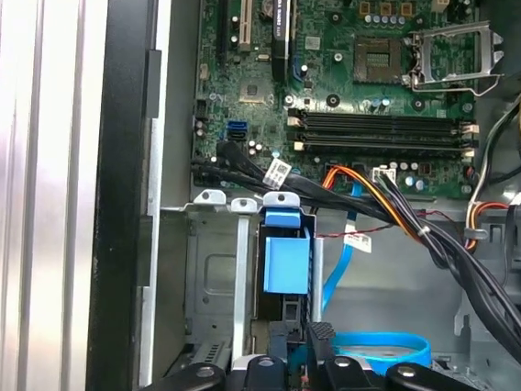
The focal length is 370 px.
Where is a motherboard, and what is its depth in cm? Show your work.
Location: (306, 57)
Edge pixels: (197, 86), (458, 86)
Size in pixels = 458 - 197 = 261 px
True size ≈ 22.4 cm
Distance from the camera = focal length · true size / size in pixels = 370 · 22.4 / 261 = 31.8 cm
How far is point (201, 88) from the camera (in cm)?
31.8
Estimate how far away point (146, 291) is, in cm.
16.3
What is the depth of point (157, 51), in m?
0.17
